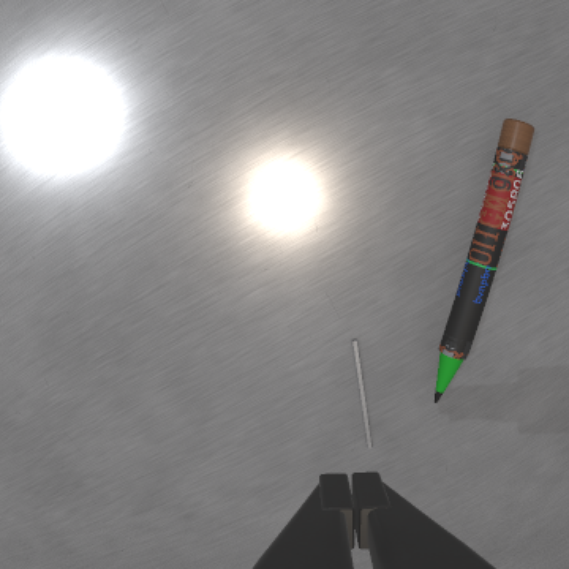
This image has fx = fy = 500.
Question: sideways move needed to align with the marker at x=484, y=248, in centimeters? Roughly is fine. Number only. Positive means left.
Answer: -7

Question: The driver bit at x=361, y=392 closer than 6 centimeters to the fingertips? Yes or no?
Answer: No

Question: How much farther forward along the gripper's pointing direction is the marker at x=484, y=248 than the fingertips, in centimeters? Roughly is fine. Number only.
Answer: 8

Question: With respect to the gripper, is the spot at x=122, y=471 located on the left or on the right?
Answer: left

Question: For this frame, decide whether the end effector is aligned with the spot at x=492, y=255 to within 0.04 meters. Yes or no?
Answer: No

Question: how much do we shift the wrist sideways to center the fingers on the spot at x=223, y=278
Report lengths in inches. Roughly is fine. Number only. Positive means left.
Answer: 2

